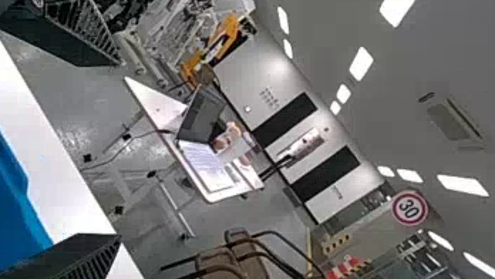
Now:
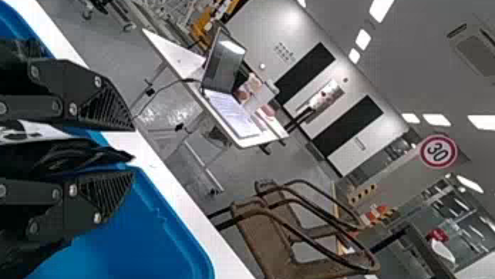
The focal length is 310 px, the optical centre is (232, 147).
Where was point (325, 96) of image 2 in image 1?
[305, 143]
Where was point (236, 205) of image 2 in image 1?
[201, 257]
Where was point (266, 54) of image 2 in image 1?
[252, 99]
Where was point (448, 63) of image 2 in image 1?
[420, 124]
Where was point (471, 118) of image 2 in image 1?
[440, 178]
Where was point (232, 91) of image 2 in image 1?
[209, 141]
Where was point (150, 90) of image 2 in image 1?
[126, 135]
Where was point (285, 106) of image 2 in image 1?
[266, 149]
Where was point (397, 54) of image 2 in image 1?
[374, 111]
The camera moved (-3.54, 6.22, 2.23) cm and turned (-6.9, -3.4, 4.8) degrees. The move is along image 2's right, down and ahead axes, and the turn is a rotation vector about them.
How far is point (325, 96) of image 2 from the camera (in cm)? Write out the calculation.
In image 1: (305, 143)
Lens distortion: small
Without the rotation = (305, 143) rotated by (6.9, 3.4, -4.8) degrees = (323, 98)
Disparity in x = 323 - 325 = -2 px, too small to triangulate
Depth ≈ 886.3 cm
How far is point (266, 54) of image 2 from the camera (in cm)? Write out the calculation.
In image 1: (252, 99)
Lens distortion: small
Without the rotation = (252, 99) rotated by (6.9, 3.4, -4.8) degrees = (266, 57)
Disparity in y = 57 - 54 = 3 px, too small to triangulate
Depth ≈ 836.7 cm
